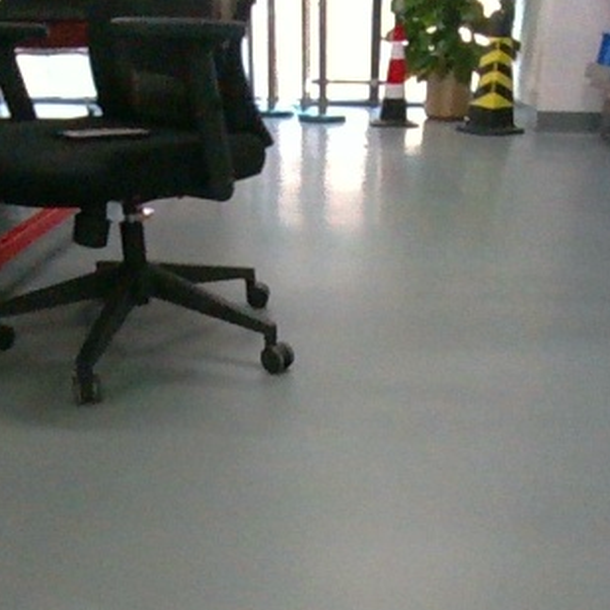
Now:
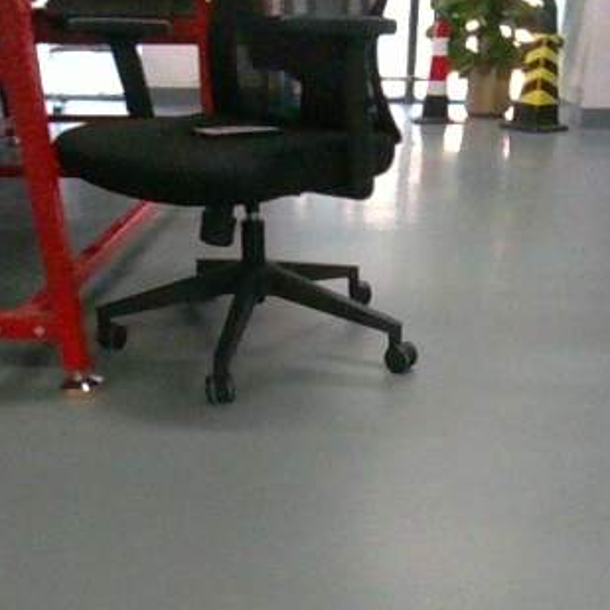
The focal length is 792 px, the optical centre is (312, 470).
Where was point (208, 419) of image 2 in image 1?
[76, 419]
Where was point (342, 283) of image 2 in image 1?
[236, 284]
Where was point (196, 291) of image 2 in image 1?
[81, 292]
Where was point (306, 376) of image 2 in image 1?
[185, 377]
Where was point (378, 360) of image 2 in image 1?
[257, 361]
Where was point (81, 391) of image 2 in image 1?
out of view
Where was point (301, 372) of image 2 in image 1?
[177, 372]
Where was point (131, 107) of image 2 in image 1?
[12, 110]
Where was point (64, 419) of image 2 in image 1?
out of view
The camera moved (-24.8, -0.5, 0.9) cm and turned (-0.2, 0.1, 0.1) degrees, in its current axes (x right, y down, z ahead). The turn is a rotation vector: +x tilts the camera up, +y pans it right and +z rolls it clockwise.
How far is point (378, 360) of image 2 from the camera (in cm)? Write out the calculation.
Match in image 1: (257, 361)
Lens distortion: small
Corrected for the turn = (257, 361) rotated by (0.2, -0.1, -0.1) degrees = (255, 358)
Parallax in x = 255 - 378 = -123 px
Pixels from centre = 255 - 312 = -57 px
Depth = (focal length * move right - pixels from centre * move ahead) / parallax = (792 * (-24.8) - (-57) * 0.9) / (-123) = (-19641.6 - (-51.3)) / (-123) = -19590.3 / (-123) = 159.3 cm
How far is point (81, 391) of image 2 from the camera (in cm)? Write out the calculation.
Match in image 1: out of view, so can't triangulate
Depth by eye ≈ 148.5 cm
